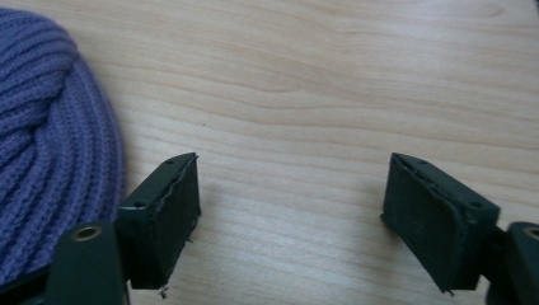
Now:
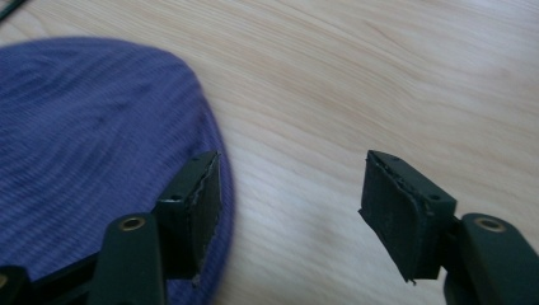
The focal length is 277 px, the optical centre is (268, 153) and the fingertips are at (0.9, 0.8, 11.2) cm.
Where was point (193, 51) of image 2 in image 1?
[78, 22]
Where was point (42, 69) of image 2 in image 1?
out of view
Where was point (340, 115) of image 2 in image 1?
[253, 59]
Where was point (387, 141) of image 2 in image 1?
[311, 76]
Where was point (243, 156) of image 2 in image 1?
[138, 119]
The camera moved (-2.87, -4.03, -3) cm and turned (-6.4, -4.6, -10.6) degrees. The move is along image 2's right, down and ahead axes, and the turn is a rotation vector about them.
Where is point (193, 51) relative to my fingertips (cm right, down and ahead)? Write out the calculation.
In image 1: (78, 22)
Lens distortion: small
Without the rotation = (78, 22) rotated by (6.4, 4.6, 10.6) degrees = (128, -43)
Shift in y = -43 - 51 = -94 px
Pixels from centre = -43 - 153 = -196 px
Depth = (focal length * move down - pixels from centre * move ahead) / shift = (277 * (-4.03) - (-196) * (-3)) / (-94) = (-1116.31 - 588) / (-94) = -1704.31 / (-94) = 18.1 cm
Right of the camera = (x - centre x) * depth / focal length = (193 - 268) * 18.1 / 277 = -4.9 cm
Down from the camera = (y - centre y) * depth / focal length = (51 - 153) * 18.1 / 277 = -6.7 cm
From the fingertips = (right, down, depth) - fingertips = (-4.9, -6.7, 18.1) - (0.9, 0.8, 11.2) = (-5.8, -7.5, 6.9) cm
Would the fingertips close on that exact spot? no
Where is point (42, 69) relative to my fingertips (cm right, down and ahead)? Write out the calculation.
In image 1: out of view, so can't triangulate
Depth by eye ≈ 16.2 cm
Right of the camera ≈ -13.4 cm
Down from the camera ≈ -5.0 cm
From the fingertips = (right, down, depth) - fingertips = (-13.4, -5.0, 16.2) - (0.9, 0.8, 11.2) = (-14.3, -5.8, 5.0) cm
Would the fingertips close on that exact spot? no
